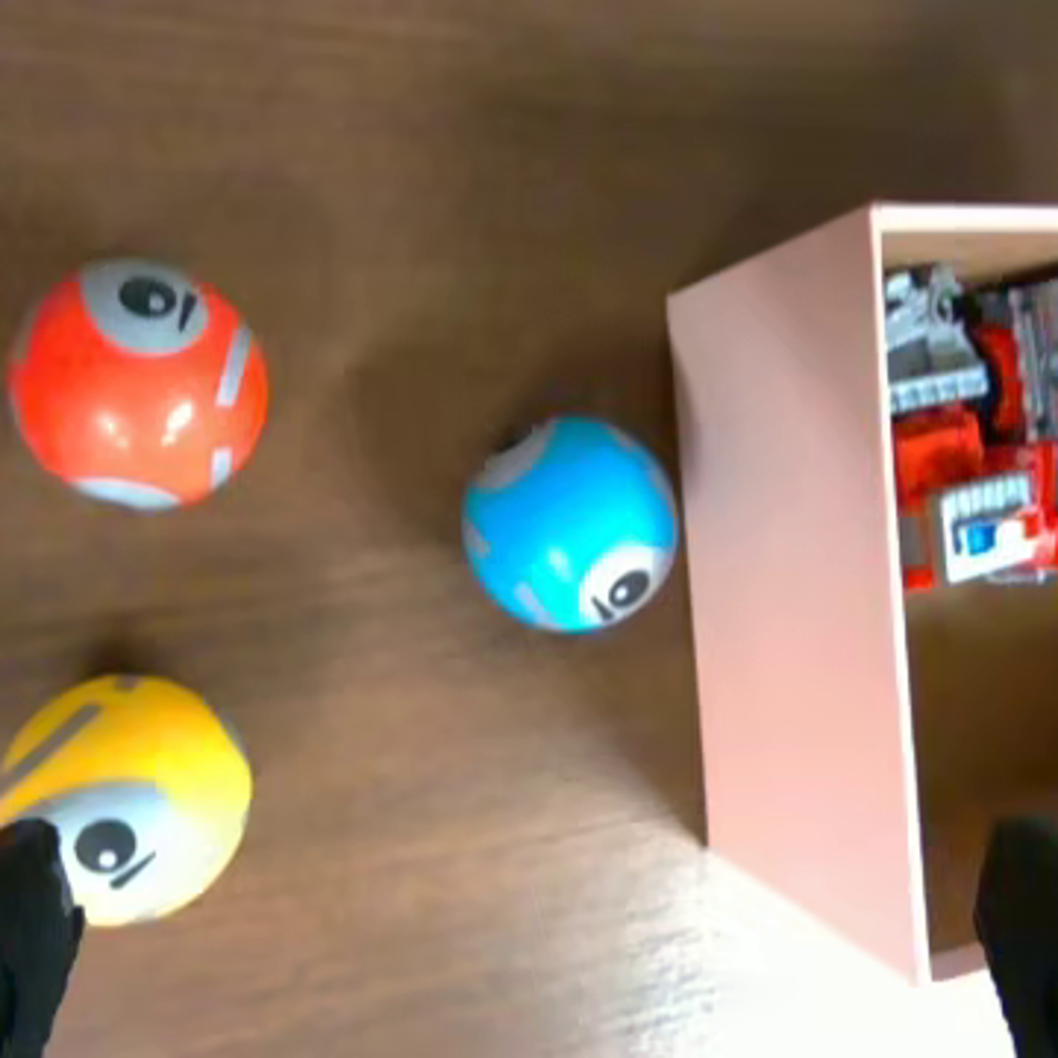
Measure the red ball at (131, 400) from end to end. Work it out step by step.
Actual size ~ 5.5 cm
Opposite edges: (86, 492), (193, 279)
Size in pixels = sqrt((193 - 86)**2 + (492 - 279)**2) = 238 px
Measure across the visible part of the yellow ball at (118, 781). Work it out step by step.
Actual size ~ 5.6 cm
Opposite edges: (45, 706), (213, 879)
Size in pixels = sqrt((213 - 45)**2 + (879 - 706)**2) = 241 px
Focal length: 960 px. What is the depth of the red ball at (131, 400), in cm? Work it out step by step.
Depth = focal length * actual size / size in pixels = 960 * 5.5 / 238 = 22.2 cm
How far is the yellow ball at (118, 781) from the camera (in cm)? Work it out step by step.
Depth = focal length * actual size / size in pixels = 960 * 5.6 / 241 = 22.3 cm
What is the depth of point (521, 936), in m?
0.301
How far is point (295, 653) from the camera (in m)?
0.278
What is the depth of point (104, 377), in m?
0.209
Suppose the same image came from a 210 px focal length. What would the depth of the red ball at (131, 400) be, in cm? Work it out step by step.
Depth = focal length * actual size / size in pixels = 210 * 5.5 / 238 = 4.9 cm
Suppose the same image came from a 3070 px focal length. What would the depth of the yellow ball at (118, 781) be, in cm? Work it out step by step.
Depth = focal length * actual size / size in pixels = 3070 * 5.6 / 241 = 71.3 cm
